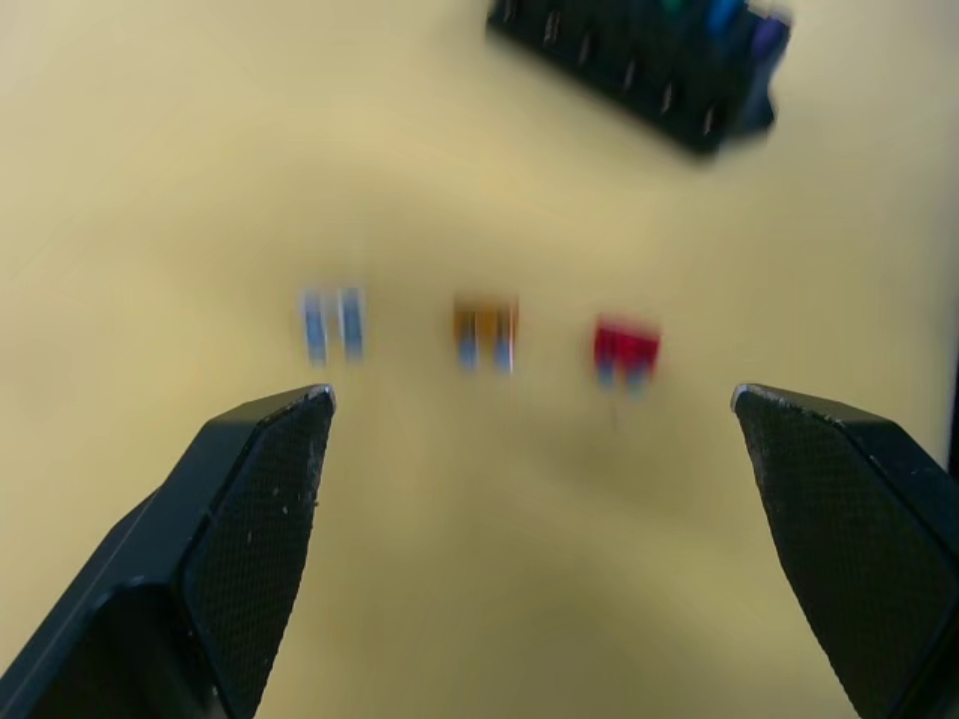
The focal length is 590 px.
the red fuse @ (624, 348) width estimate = 2 centimeters
